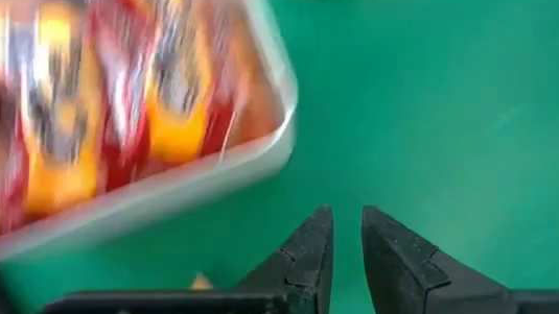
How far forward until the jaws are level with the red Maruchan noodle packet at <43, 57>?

79 millimetres.

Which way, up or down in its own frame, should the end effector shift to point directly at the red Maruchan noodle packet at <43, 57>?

Up.

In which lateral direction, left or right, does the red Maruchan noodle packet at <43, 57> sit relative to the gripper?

Left.

